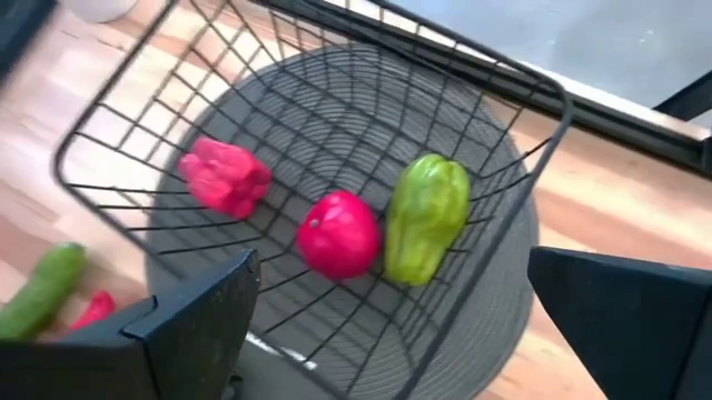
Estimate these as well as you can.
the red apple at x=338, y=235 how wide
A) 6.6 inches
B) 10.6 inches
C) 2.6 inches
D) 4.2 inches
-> C
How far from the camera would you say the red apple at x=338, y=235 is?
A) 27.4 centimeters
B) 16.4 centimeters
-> A
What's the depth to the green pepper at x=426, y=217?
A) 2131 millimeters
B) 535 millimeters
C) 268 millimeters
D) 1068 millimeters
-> C
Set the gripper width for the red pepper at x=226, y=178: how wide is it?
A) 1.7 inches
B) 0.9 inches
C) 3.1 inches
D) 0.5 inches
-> C
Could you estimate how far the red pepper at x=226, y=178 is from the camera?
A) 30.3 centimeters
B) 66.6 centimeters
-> A
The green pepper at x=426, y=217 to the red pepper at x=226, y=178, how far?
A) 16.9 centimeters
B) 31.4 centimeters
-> A
